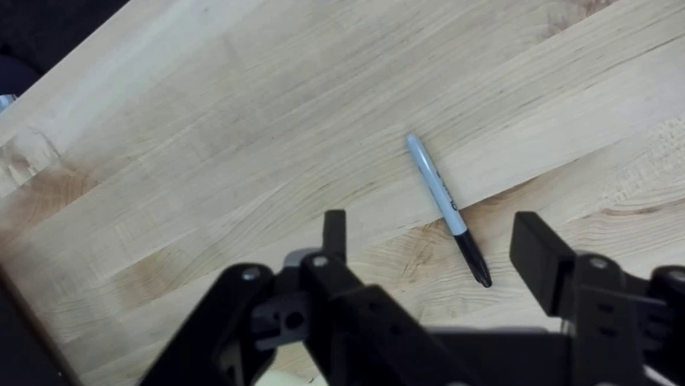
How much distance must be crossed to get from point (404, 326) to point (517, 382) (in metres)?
0.023

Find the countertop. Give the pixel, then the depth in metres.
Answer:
[238, 137], 0.372 metres

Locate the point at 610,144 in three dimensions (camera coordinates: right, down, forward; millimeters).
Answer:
(186, -34, 295)

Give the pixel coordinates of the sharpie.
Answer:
(434,180)

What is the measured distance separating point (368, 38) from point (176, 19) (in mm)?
163

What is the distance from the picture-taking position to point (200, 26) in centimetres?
35.3

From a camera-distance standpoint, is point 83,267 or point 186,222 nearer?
point 186,222

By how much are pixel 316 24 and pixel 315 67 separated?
0.104 ft

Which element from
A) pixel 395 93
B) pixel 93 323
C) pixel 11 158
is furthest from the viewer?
pixel 93 323

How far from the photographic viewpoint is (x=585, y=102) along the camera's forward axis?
29.2cm

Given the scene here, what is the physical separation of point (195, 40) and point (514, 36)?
0.248 meters

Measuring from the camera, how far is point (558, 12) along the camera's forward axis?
11.06 inches

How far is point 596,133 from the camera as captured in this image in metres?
0.296

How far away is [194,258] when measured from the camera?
0.422 meters

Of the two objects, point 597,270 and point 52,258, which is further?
point 52,258

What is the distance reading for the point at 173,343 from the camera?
0.090 meters

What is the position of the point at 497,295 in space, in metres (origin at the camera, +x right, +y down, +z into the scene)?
(0.126, 0.083, 0.349)

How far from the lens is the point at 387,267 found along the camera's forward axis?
369 millimetres

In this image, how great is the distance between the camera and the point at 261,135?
0.365m
